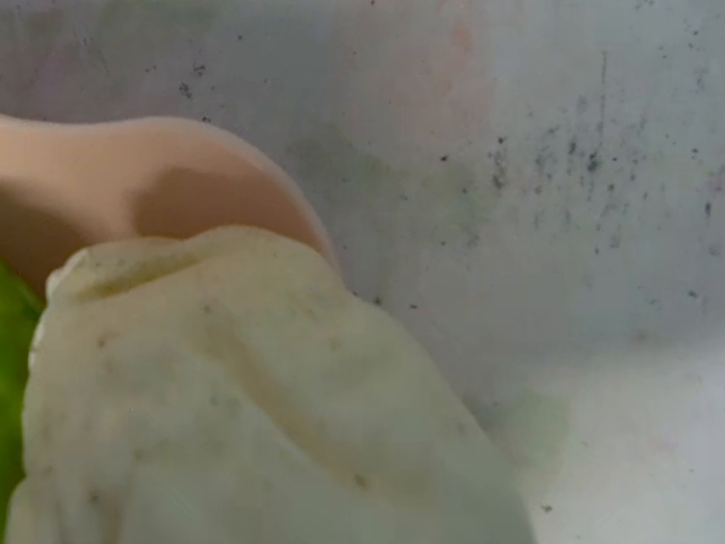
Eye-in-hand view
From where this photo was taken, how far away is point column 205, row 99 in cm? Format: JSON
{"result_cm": 17.4}
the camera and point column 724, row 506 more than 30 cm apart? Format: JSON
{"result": false}
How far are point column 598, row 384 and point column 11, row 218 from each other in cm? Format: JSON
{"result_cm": 14.2}
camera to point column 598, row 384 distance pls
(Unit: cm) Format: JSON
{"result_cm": 18.9}
